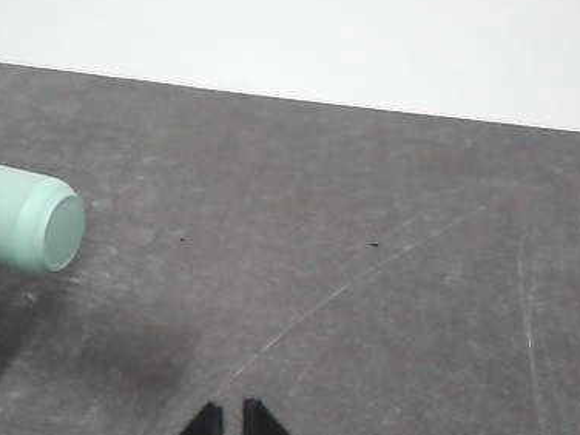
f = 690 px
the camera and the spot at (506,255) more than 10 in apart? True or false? true
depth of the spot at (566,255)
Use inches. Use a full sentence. The camera is separated from the spot at (566,255) by 19.2 in.
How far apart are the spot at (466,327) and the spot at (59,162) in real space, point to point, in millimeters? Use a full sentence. The segment joining the spot at (466,327) and the spot at (59,162) has a length of 315 mm.
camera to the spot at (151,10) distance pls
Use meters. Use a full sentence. The spot at (151,10) has a depth from the camera of 0.690 m.
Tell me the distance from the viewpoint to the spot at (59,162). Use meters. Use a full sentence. Measured from the camera, the spot at (59,162) is 0.516 m away.
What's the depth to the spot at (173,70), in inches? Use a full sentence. The spot at (173,70) appears at a camera distance of 28.2 in.
